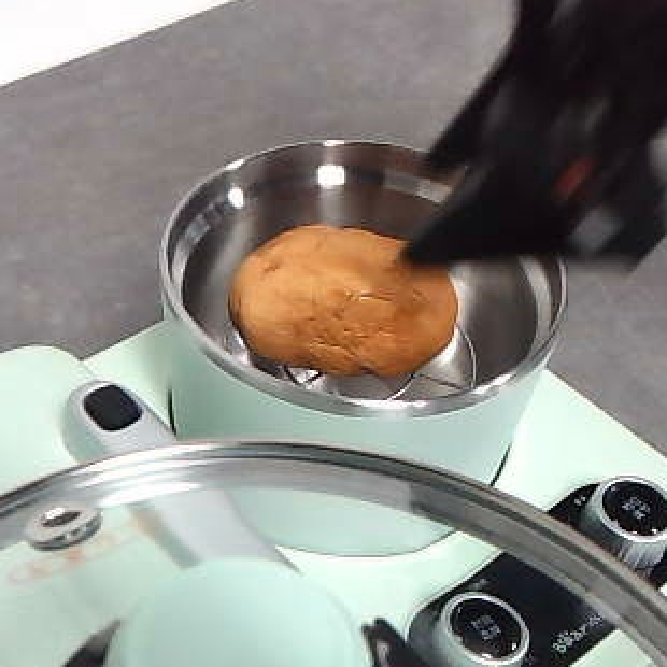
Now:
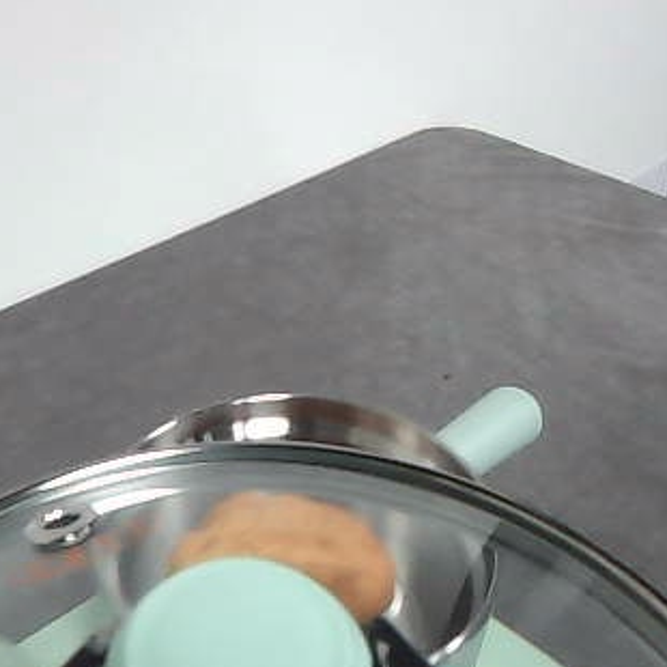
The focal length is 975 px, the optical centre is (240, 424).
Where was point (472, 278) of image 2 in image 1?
hidden
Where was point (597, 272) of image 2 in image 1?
out of view
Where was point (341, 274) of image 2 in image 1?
[420, 45]
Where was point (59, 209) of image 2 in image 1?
out of view
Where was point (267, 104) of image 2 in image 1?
out of view
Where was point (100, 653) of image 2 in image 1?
on the gripper
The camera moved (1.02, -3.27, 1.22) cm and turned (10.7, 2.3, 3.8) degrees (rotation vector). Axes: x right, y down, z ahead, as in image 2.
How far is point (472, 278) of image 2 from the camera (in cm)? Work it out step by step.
In image 1: hidden, so can't triangulate
Depth ≈ 79.1 cm
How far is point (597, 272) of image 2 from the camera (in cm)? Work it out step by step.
In image 1: out of view, so can't triangulate
Depth ≈ 79.7 cm
